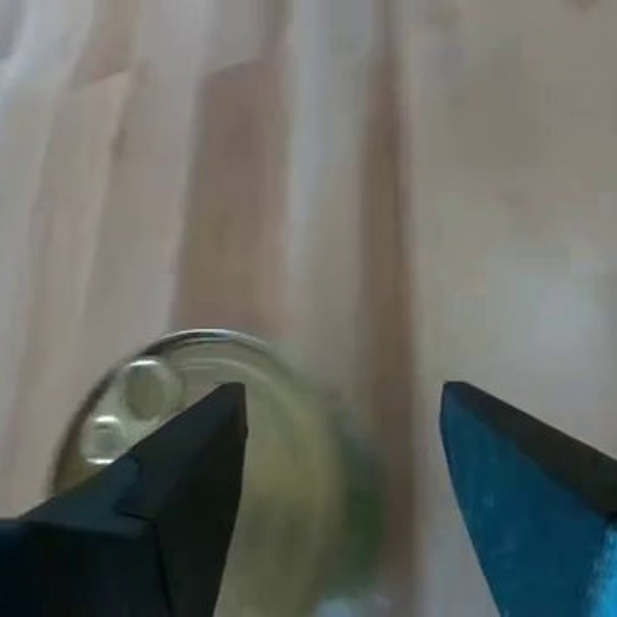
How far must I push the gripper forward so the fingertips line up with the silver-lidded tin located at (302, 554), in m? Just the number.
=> 0.018
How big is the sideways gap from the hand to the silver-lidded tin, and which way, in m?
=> 0.010 left
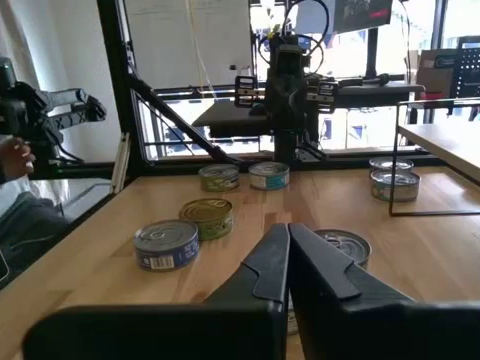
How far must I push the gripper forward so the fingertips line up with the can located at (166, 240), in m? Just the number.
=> 0.273
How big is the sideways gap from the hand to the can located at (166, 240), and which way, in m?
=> 0.134 left
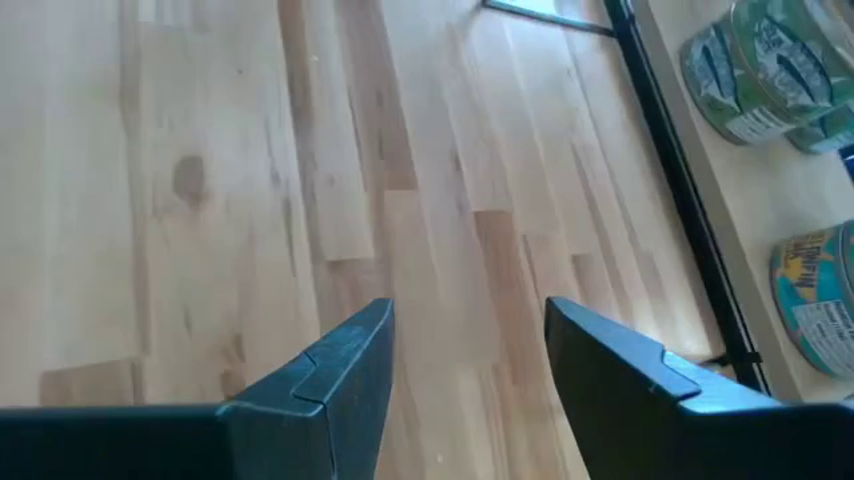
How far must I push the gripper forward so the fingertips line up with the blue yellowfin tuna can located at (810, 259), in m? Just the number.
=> 0.116
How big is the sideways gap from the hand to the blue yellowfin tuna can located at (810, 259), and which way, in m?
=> 0.190 right
